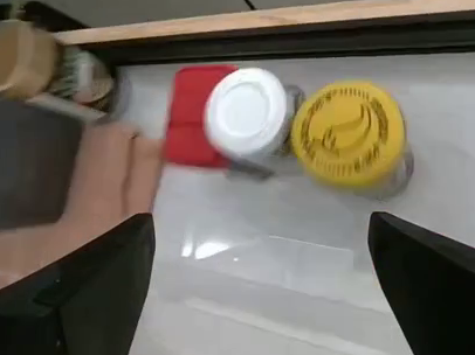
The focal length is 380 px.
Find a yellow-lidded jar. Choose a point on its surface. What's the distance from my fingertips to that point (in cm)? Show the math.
Where the fingertips would meet: pixel (266, 228), depth ≈ 10.9 cm
Yellow-lidded jar: pixel (348, 134), depth ≈ 16.7 cm
Ahead = object depth - fingertip depth = 16.7 - 10.9 = 5.8 cm
Right of the fingertips ≈ 4.2 cm
Down from the fingertips ≈ -3.1 cm
Distance = √(ahead² + right² + down²) = √(5.8² + 4.2² + (-3.1)²) = 7.8 cm
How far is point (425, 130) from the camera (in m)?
0.254
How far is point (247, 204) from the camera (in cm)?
30.7
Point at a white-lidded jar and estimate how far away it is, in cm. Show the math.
Location: (252, 104)
Edge pixels: (239, 163), (259, 68)
Size in the image = √((259 - 239)² + (163 - 68)²) = 97 px
Actual size ≈ 5.1 cm
Distance = focal length × actual size / size in the image = 380 × 5.1 / 97 = 20.0 cm
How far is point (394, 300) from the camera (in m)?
0.093
